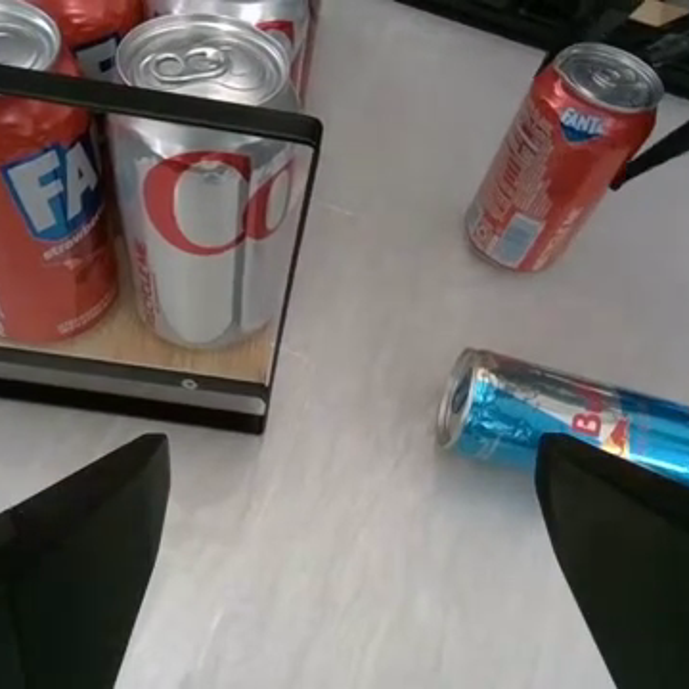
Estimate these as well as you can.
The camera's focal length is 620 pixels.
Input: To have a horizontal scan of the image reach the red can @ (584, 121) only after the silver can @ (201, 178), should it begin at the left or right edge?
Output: left
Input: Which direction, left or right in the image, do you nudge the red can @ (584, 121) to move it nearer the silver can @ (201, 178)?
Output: left
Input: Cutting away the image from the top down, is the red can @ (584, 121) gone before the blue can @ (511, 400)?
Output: yes
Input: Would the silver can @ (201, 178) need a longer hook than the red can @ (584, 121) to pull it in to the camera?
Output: no
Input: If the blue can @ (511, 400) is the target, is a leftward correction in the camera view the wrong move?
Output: yes
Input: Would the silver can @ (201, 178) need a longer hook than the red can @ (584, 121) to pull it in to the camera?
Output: no
